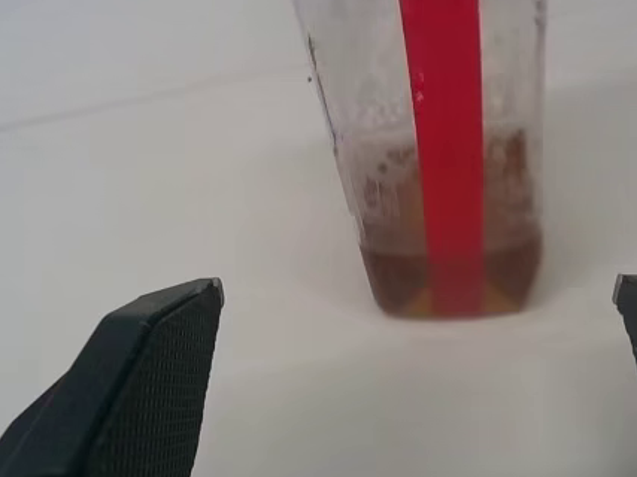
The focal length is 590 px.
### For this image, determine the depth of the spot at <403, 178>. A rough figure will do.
Roughly 13 cm.

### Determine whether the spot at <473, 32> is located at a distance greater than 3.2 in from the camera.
Yep

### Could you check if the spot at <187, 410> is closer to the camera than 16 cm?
Yep

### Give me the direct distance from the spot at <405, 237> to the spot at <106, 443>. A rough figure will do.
It's about 9 cm.

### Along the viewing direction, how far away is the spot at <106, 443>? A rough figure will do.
Depth: 6 cm.

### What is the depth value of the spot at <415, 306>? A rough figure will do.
15 cm or so.

